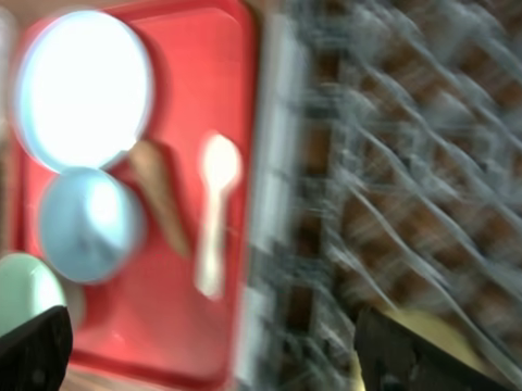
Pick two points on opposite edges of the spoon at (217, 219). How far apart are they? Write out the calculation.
Actual size ≈ 16.0 cm
Opposite edges: (213, 299), (223, 137)
Apparent size = sqrt((223 - 213)^2 + (299 - 137)^2) = 162 px
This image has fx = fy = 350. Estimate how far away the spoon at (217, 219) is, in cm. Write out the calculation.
Depth = focal length * actual size / apparent size = 350 * 16.0 / 162 = 34.6 cm
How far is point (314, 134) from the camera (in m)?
0.317
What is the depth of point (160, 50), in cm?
37.9
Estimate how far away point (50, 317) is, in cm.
8.3
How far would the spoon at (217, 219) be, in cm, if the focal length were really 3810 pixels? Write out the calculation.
Depth = focal length * actual size / apparent size = 3810 * 16.0 / 162 = 376.3 cm
